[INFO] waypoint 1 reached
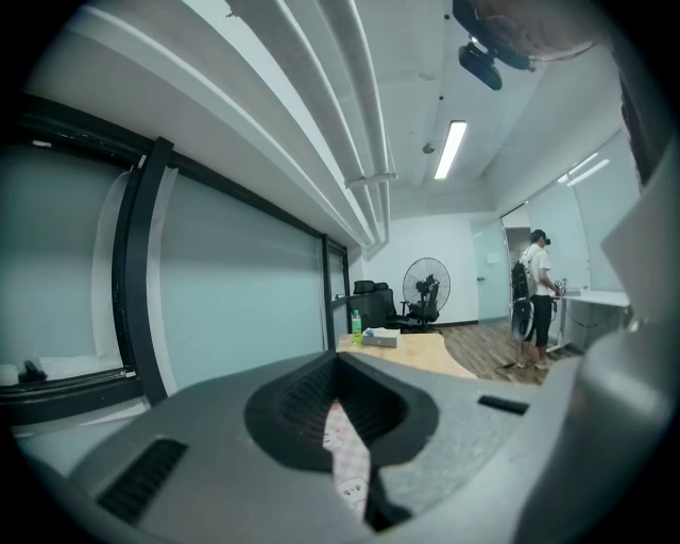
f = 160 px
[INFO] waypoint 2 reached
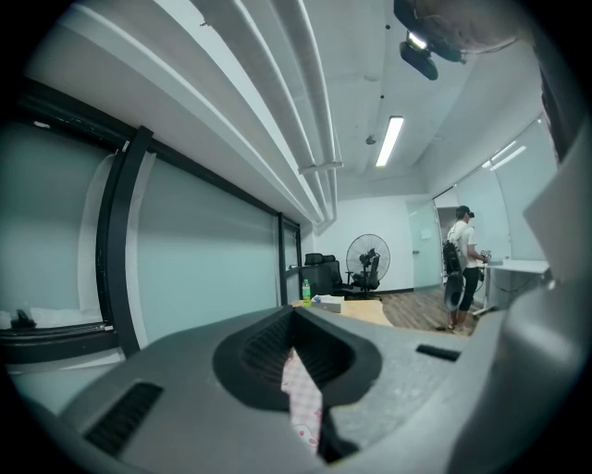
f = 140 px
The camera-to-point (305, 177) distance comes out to 1.39 m.
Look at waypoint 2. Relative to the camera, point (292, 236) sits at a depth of 2.53 m.
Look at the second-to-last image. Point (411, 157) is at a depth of 2.36 m.
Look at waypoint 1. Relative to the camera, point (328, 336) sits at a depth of 1.78 m.
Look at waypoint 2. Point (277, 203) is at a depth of 1.55 m.
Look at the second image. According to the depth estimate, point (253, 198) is 1.33 m from the camera.
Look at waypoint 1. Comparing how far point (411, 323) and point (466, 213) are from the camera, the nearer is point (411, 323).
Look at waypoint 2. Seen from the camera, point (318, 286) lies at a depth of 1.84 m.
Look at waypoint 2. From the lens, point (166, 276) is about 0.57 m away.
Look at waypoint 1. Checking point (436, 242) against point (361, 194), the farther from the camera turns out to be point (436, 242).
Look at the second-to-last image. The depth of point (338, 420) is 0.40 m.
